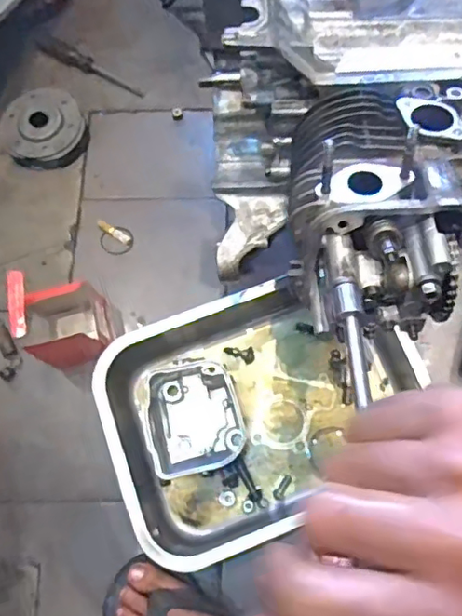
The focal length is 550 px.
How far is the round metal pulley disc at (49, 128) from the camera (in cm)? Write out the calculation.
Edges: (0, 129), (89, 130)
Actual size across the view ≈ 12.5 cm
Size in pixels = √((89 − 0)² + (130 − 129)²) = 89 px
Depth = focal length × actual size / size in pixels = 550 × 12.5 / 89 = 77.2 cm
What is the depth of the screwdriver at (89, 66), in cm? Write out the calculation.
Edges: (35, 40), (144, 94)
Actual size across the view ≈ 17.4 cm
Size in pixels = √((144 − 35)² + (94 − 40)²) = 122 px
Depth = focal length × actual size / size in pixels = 550 × 17.4 / 122 = 78.4 cm
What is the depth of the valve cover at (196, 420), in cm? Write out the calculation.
Edges: (196, 361), (196, 474)
Actual size across the view ≈ 13.0 cm
Size in pixels = 474 − 361 = 113 px
Depth = focal length × actual size / size in pixels = 550 × 13.0 / 113 = 63.3 cm
